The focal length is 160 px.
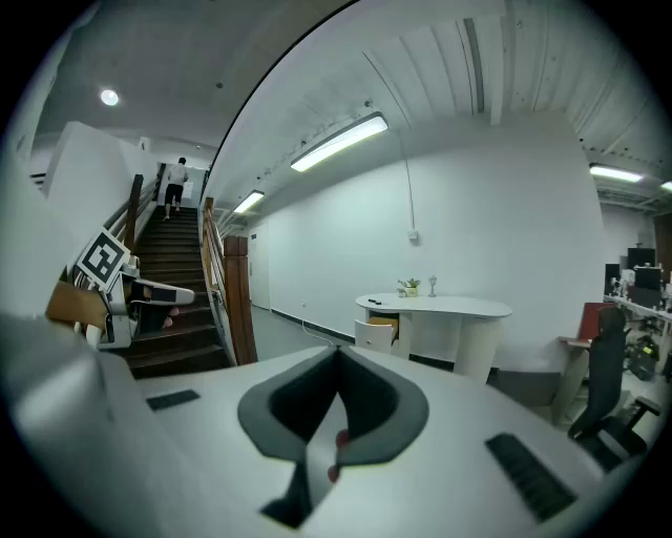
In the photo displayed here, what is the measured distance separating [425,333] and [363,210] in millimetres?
1543

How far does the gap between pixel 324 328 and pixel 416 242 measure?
176.8 centimetres

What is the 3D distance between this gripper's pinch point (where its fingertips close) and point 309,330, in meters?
2.62

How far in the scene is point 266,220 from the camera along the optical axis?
3511 mm

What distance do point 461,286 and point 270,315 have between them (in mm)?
3365

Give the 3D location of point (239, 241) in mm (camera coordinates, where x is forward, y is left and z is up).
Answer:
(1110, 793, 218)

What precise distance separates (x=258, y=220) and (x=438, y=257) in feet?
13.49

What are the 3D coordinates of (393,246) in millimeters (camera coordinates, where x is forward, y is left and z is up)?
(1647, -554, 242)

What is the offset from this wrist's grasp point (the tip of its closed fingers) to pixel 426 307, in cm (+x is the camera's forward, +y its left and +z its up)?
(91.8, -60.6, -21.7)

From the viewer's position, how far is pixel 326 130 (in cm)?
151.8

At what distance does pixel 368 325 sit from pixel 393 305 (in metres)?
0.30

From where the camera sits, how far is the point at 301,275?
2.66 metres

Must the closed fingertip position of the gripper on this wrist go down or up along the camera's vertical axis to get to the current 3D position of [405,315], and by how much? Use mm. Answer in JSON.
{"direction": "down", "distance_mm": 306}

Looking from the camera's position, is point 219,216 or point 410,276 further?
point 219,216

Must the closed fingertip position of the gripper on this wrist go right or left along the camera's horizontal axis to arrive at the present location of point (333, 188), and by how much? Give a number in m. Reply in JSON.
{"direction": "left", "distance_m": 0.110}

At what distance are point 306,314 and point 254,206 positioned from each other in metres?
3.08

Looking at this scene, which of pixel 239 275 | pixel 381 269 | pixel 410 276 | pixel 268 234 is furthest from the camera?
pixel 268 234

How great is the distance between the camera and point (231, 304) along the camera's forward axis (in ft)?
3.45

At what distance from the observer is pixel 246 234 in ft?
14.17

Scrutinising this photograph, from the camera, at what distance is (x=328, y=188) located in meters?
2.22

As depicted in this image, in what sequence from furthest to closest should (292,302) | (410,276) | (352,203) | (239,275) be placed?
(292,302) > (352,203) > (410,276) > (239,275)

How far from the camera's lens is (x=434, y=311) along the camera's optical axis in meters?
0.94

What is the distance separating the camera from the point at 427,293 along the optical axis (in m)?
1.43

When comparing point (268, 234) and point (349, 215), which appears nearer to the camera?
point (349, 215)

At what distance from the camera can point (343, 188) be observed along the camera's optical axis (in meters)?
2.04

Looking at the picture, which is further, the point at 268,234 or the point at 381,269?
the point at 268,234

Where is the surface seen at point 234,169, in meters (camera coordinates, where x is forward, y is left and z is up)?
(2.032, 1.722, 1.602)
